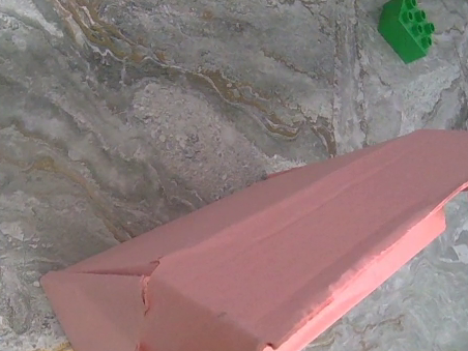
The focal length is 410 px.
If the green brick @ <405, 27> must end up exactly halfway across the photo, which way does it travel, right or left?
left

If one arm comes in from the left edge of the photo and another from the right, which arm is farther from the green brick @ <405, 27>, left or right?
left

